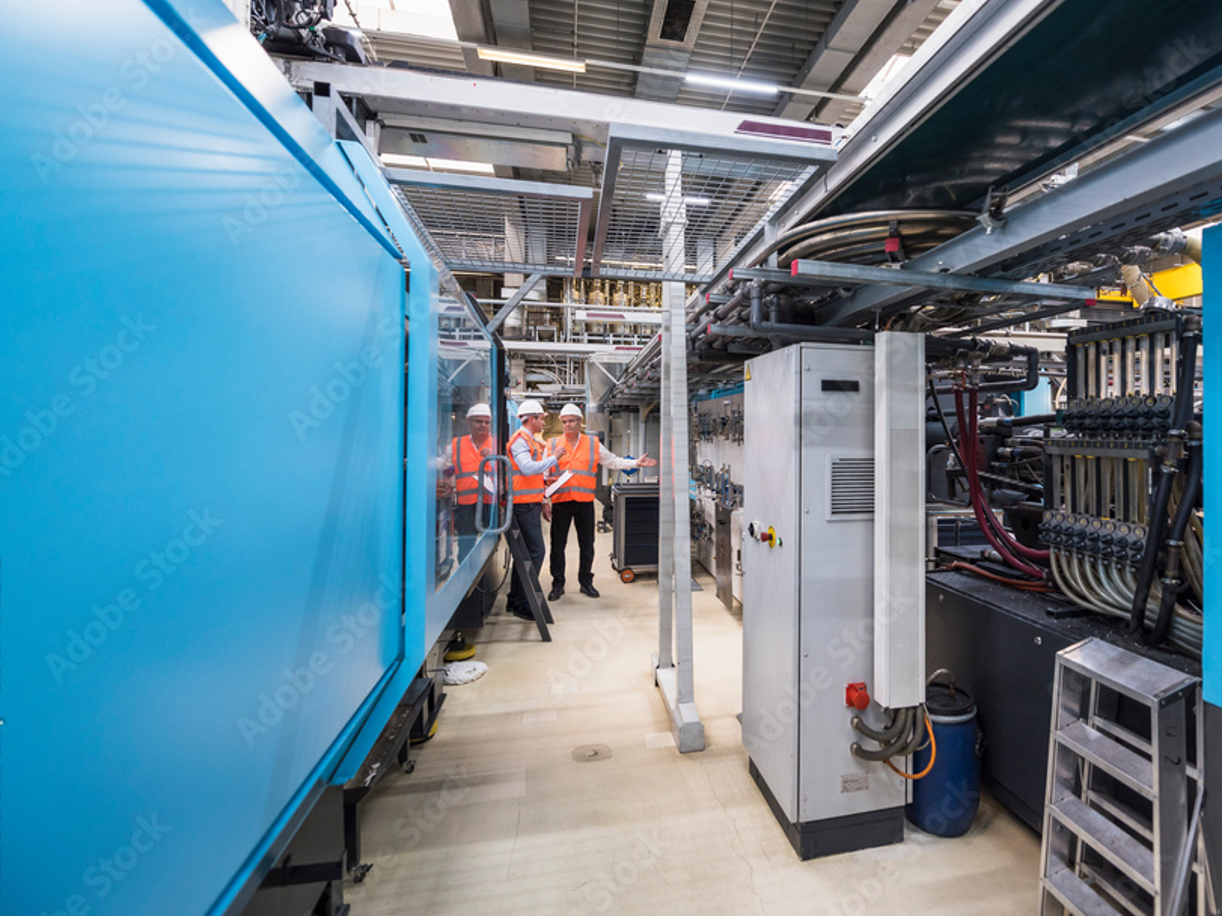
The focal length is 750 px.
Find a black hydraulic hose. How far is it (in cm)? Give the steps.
Position in the image: (1163, 484)
Edge pixels: (1133, 632), (1194, 333)
Apparent size = √((1194 - 1133)² + (632 - 333)²) = 305 px
Actual size ≈ 104.4 cm
Depth = focal length · actual size / apparent size = 750 · 104.4 / 305 = 256.7 cm
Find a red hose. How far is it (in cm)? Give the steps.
Position in the image: (980, 494)
Edge pixels: (953, 389), (1028, 576)
Apparent size = √((1028 - 953)² + (576 - 389)²) = 201 px
Actual size ≈ 94.8 cm
Depth = focal length · actual size / apparent size = 750 · 94.8 / 201 = 353.7 cm
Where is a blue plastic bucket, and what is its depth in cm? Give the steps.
Position in the image: (951, 767)
Edge pixels: (942, 835), (954, 684)
Apparent size = √((954 - 942)² + (835 - 684)²) = 151 px
Actual size ≈ 61.2 cm
Depth = focal length · actual size / apparent size = 750 · 61.2 / 151 = 304.0 cm
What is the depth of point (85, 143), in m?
1.067
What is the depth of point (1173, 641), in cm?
269.7
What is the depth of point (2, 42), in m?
0.994
